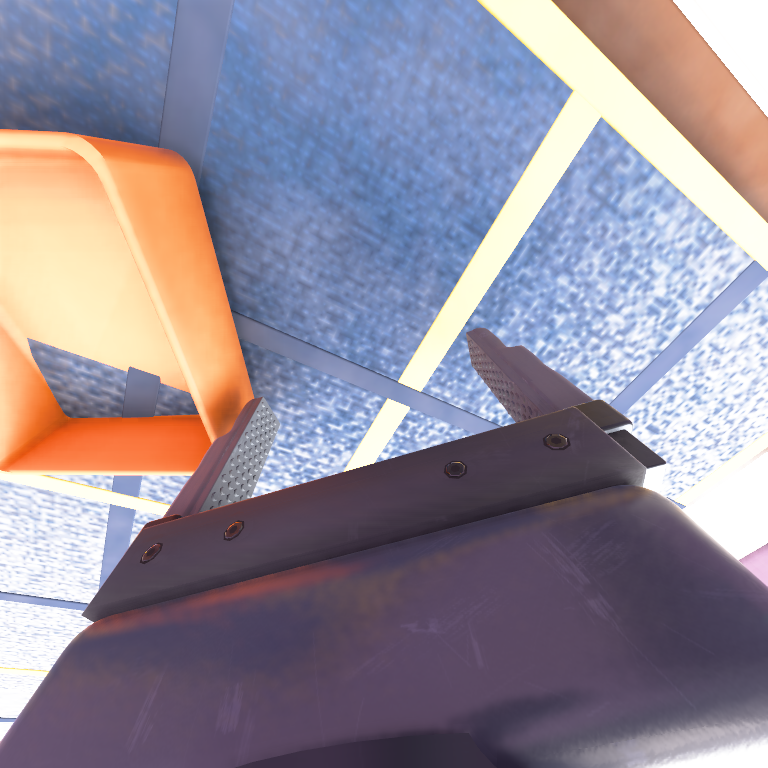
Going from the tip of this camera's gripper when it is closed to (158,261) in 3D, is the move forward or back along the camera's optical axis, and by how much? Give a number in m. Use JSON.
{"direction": "back", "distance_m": 0.056}

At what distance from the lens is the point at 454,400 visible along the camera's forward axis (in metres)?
0.197

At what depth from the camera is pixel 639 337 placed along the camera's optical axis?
0.184 meters

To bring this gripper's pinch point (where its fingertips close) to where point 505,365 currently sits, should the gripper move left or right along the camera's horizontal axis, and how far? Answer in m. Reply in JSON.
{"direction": "right", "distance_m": 0.055}

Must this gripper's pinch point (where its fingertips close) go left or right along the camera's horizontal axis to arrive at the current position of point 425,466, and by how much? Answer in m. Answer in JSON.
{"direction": "right", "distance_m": 0.018}

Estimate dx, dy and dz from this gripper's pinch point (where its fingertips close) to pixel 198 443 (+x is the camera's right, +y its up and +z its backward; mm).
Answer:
(-99, -36, -13)

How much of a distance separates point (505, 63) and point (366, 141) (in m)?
0.063

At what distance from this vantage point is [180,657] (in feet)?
0.148

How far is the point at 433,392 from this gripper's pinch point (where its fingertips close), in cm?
5.6

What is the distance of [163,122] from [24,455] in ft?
0.599

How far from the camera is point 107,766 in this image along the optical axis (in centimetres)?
3.7

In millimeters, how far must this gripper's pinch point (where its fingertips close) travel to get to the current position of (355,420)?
52

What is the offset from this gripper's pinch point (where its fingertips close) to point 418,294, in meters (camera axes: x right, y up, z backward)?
(0.028, 0.048, -0.005)

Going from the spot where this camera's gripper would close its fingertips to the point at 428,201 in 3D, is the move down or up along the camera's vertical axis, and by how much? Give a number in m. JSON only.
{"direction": "up", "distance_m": 0.086}

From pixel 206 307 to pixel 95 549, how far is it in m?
0.262

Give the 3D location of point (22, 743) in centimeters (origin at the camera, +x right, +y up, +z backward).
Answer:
(-5.2, -5.2, -4.2)

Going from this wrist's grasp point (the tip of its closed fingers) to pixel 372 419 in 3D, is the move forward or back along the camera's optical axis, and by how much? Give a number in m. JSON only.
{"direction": "forward", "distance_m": 0.044}

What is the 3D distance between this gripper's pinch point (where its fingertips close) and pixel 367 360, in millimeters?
26

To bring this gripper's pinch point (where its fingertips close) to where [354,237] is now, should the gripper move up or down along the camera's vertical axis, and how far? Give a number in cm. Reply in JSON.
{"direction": "up", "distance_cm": 7.1}

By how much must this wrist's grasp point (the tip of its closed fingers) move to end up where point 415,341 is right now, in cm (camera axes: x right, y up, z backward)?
(2.8, 2.4, -1.8)
